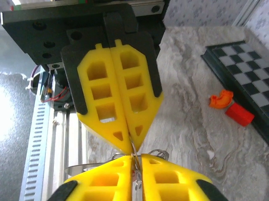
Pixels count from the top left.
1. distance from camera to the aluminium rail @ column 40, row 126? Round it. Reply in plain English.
Roughly 40 cm from the viewpoint.
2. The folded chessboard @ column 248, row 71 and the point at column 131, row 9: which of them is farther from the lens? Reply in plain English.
The more distant is the folded chessboard @ column 248, row 71.
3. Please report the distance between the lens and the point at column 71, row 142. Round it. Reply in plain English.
Roughly 38 cm from the viewpoint.
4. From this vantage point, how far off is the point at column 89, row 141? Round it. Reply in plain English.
Looks like 39 cm.
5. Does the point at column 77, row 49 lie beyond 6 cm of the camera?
yes
